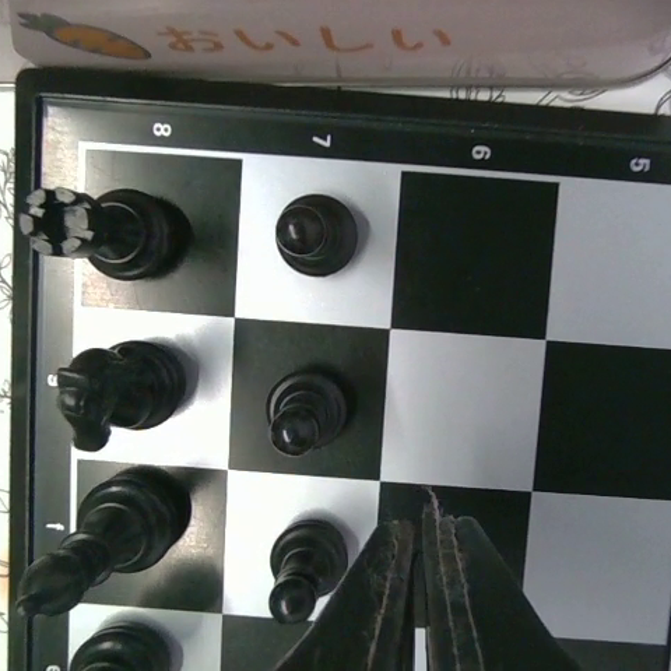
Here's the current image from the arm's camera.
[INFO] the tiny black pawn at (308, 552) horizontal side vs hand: left
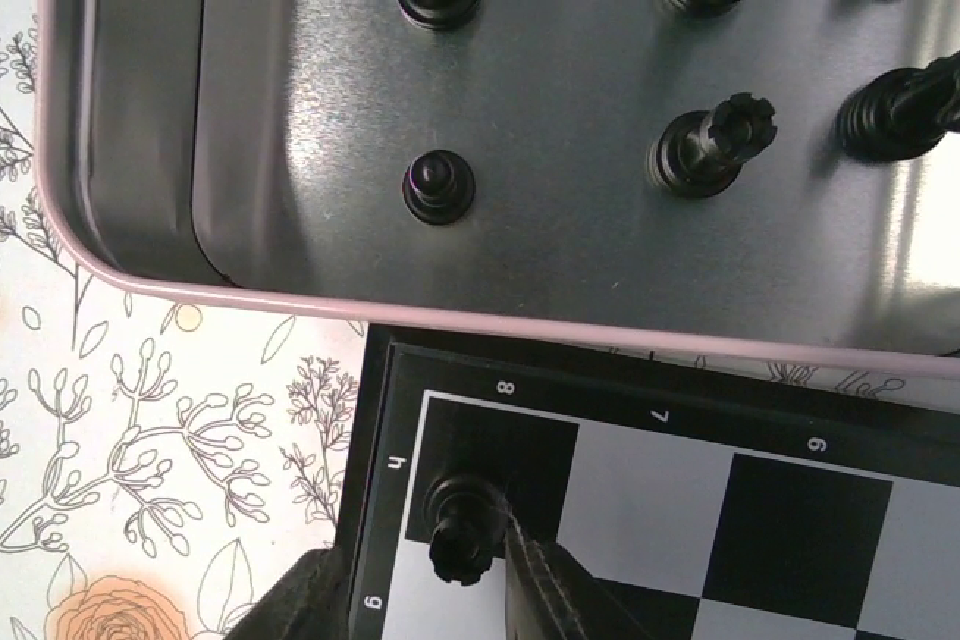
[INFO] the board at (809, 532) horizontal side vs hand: right
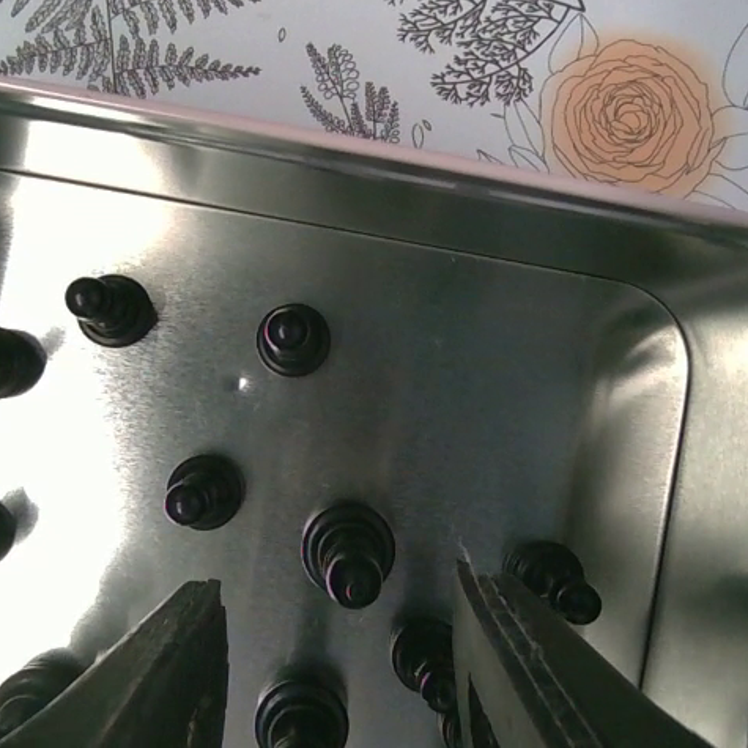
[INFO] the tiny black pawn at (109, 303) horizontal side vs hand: left
